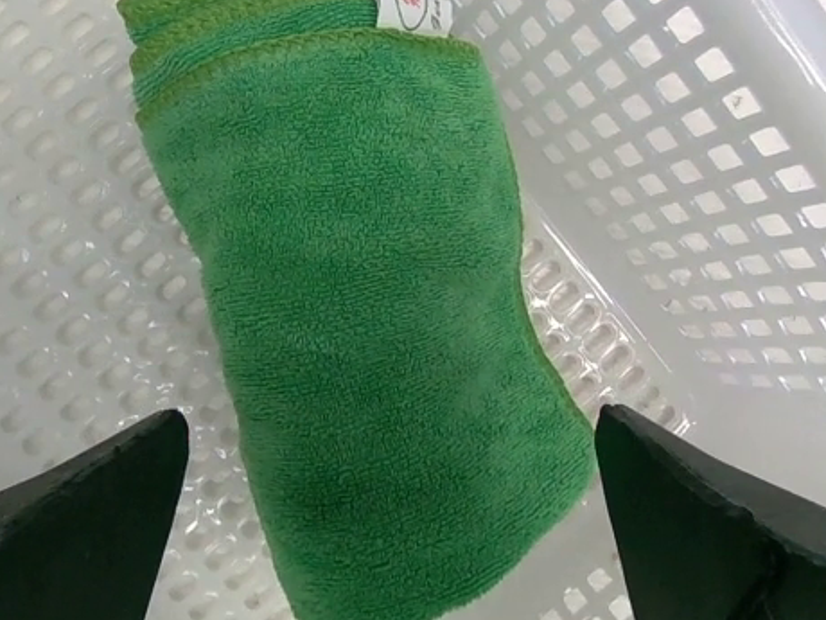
Horizontally, is the gripper to the left or right of the green towel at (325, 148) in the frame? Answer: right
To get the green towel at (325, 148) to the small white label, which way does it have to go in the frame: down or up? Answer: up
